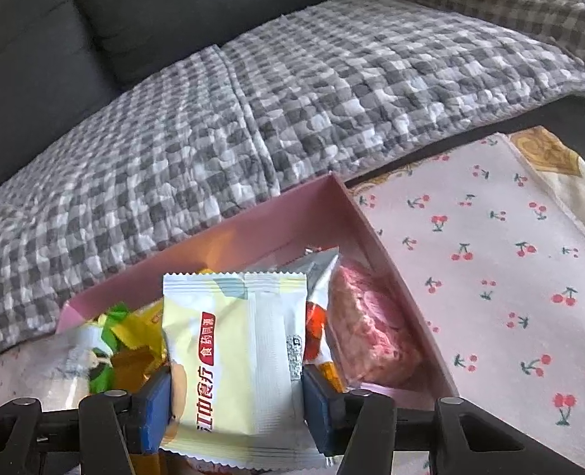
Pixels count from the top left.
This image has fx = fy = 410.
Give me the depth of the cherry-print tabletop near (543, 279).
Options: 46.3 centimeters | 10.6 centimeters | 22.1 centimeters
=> 22.1 centimeters
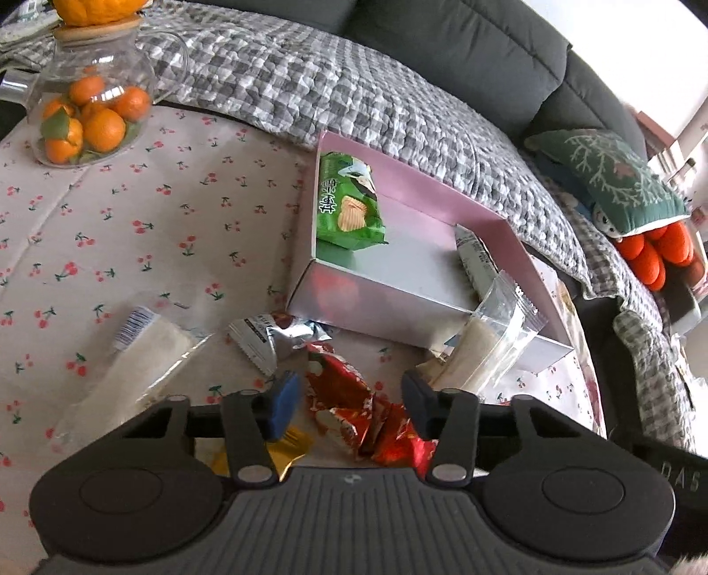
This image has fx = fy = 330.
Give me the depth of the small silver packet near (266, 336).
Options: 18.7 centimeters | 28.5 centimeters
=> 18.7 centimeters
